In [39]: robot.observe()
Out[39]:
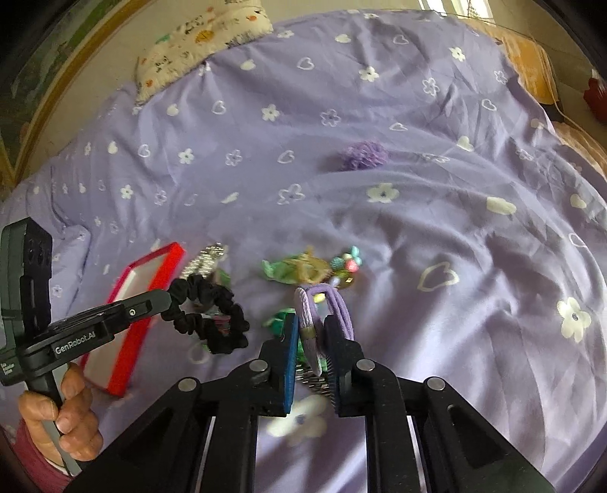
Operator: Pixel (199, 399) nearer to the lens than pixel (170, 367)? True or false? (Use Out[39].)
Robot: true
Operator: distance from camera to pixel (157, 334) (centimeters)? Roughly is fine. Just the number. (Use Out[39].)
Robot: 26
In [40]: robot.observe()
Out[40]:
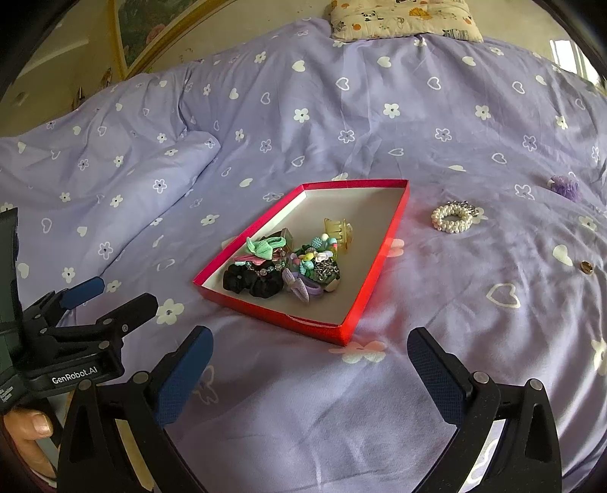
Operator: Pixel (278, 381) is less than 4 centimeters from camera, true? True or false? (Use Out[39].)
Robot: false
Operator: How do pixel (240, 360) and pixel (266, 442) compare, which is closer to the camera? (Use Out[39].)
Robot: pixel (266, 442)
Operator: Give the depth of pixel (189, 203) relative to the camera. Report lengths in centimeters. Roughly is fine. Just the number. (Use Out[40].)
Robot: 58
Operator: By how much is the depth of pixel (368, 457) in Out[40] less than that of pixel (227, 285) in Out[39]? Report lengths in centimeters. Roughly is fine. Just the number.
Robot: 18
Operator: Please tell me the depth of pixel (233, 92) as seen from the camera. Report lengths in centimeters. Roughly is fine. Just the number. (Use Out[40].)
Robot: 57
